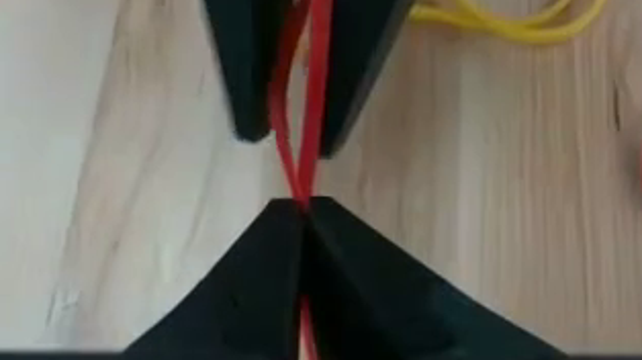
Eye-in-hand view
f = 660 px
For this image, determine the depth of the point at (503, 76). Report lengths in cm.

Roughly 16 centimeters.

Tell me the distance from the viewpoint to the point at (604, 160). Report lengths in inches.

Close to 6 inches.

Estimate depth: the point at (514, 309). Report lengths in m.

It's 0.14 meters away.

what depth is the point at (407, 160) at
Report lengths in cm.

Somewhere near 15 centimeters.

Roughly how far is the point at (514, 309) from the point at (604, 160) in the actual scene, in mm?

Somewhere around 39 millimeters.

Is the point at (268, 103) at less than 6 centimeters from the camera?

No.

